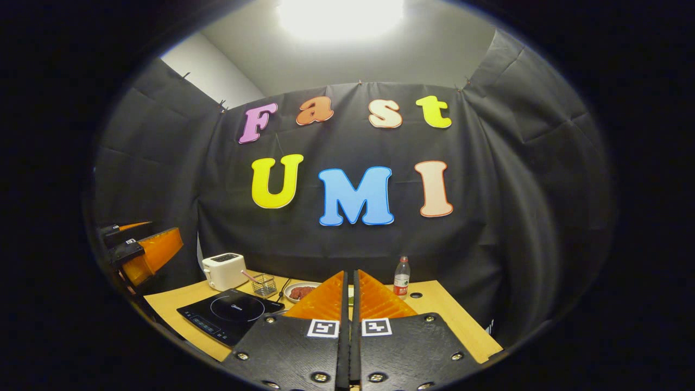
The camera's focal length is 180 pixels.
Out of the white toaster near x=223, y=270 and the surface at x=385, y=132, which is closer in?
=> The white toaster near x=223, y=270.
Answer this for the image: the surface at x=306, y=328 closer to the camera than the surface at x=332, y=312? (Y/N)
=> Y.
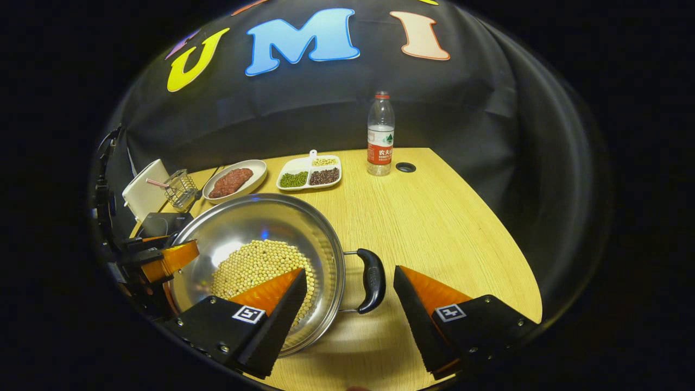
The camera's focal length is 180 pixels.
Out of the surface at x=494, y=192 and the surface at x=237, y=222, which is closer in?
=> The surface at x=237, y=222.
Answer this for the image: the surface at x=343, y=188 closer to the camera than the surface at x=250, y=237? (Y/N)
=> N.
